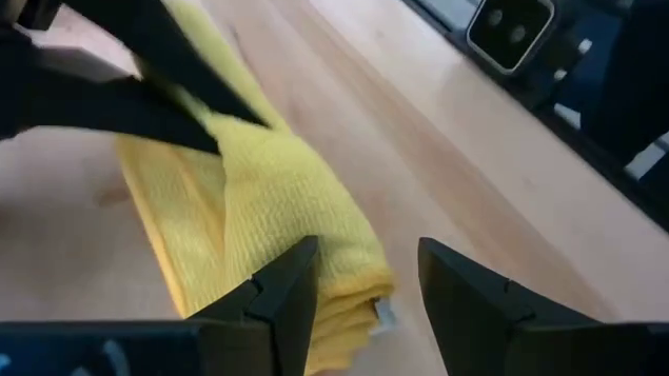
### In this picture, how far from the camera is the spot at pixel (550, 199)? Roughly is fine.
Approx. 172 millimeters

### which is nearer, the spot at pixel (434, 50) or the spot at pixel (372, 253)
The spot at pixel (372, 253)

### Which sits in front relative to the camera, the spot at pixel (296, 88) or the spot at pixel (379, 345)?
The spot at pixel (379, 345)

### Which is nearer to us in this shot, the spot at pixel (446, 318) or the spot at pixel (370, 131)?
The spot at pixel (446, 318)

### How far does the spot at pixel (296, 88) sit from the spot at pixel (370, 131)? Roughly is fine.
Approx. 49 millimeters

